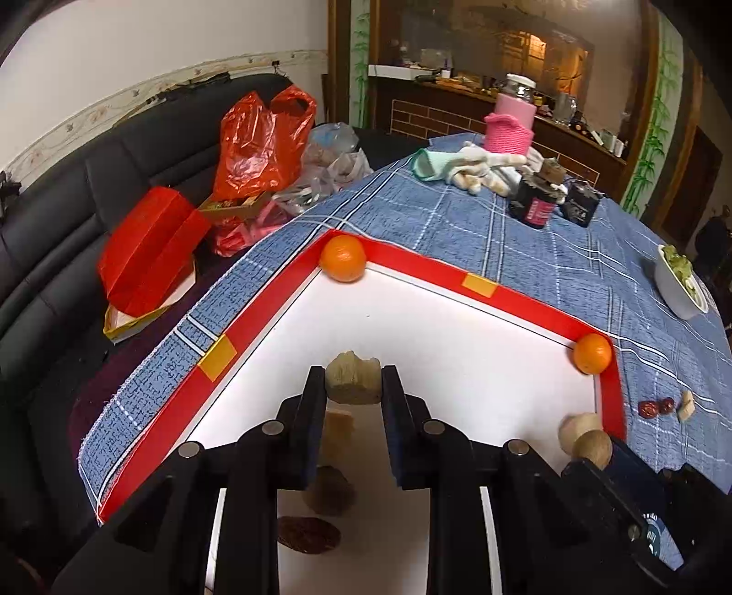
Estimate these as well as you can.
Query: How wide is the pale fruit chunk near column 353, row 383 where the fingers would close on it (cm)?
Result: ~2.2 centimeters
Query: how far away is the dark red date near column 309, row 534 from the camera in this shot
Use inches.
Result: ~3.6 inches
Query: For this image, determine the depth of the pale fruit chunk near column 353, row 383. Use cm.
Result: ~10.5 centimeters
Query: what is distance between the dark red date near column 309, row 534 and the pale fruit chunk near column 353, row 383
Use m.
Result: ~0.075 meters
